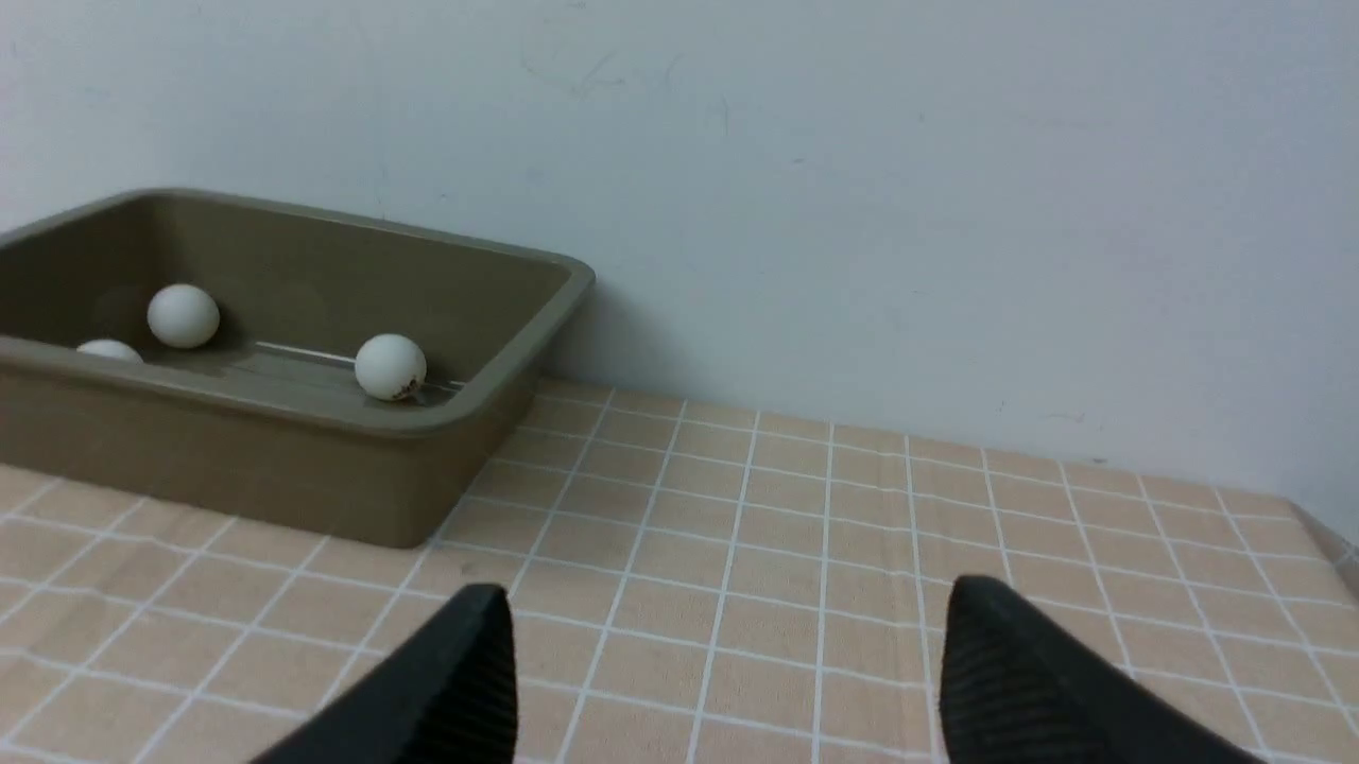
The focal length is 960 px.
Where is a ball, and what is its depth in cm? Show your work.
Position in the image: (182, 311)
Endpoints: (183, 283), (183, 348)
Size in the image = 348 - 283 = 65 px
Actual size ~ 4.0 cm
Depth = focal length * actual size / size in the image = 960 * 4.0 / 65 = 59.1 cm
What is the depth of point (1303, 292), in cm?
54.8
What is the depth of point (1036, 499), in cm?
57.0
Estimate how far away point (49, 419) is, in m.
0.45
